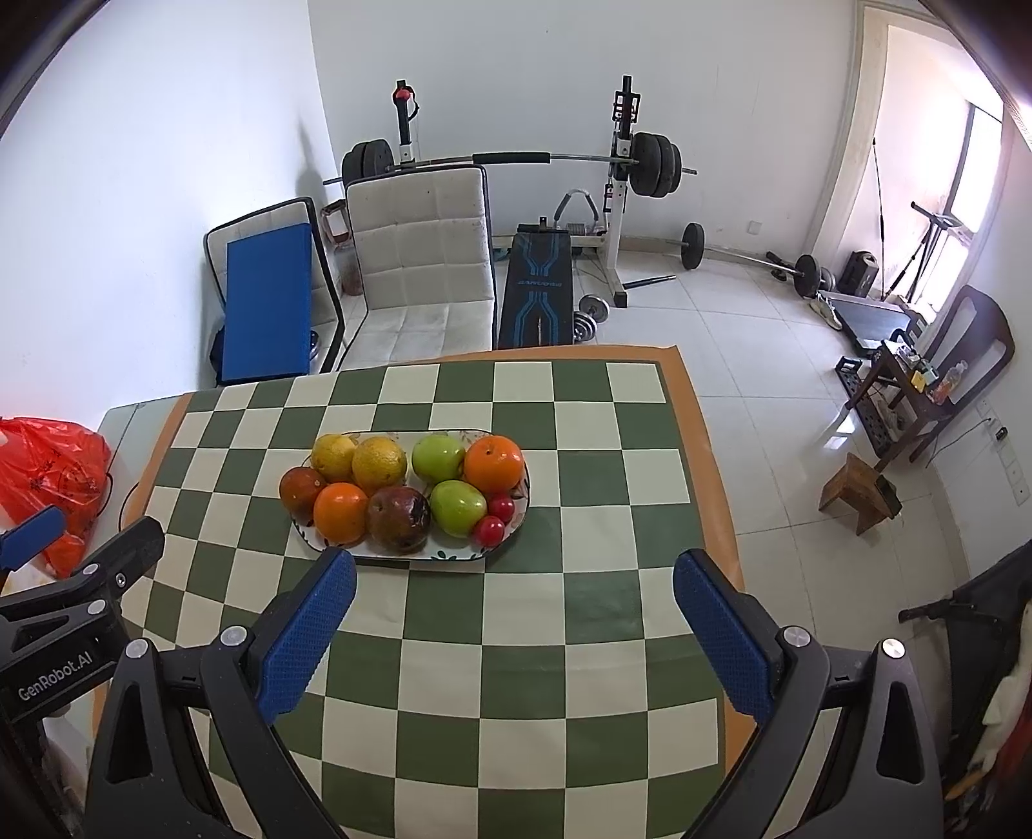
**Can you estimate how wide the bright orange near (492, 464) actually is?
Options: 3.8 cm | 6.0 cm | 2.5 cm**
6.0 cm

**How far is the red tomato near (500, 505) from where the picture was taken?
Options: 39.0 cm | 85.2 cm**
39.0 cm

